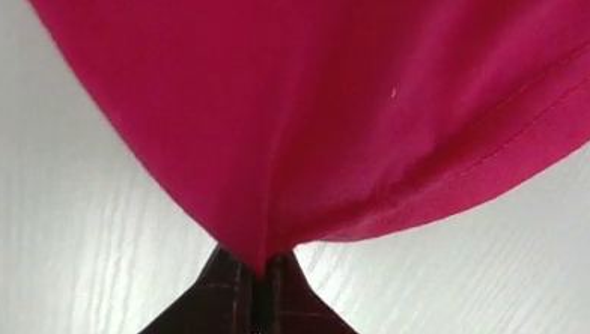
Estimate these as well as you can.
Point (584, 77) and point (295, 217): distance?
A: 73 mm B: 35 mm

A

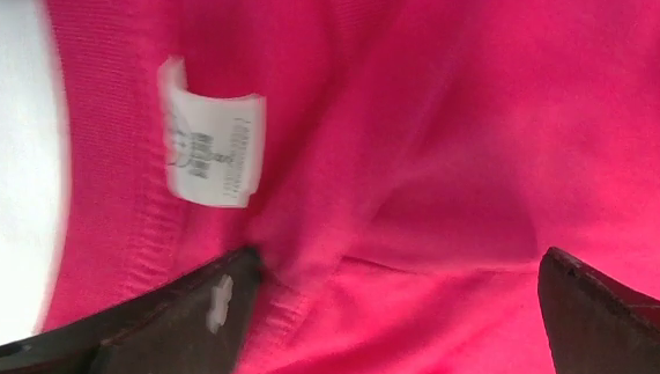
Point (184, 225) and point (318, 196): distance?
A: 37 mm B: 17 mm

A

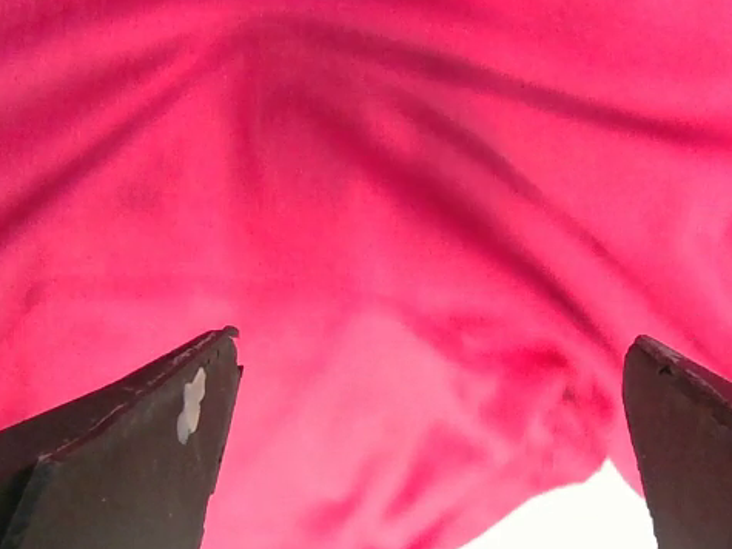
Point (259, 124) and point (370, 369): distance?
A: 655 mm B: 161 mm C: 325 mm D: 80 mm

D

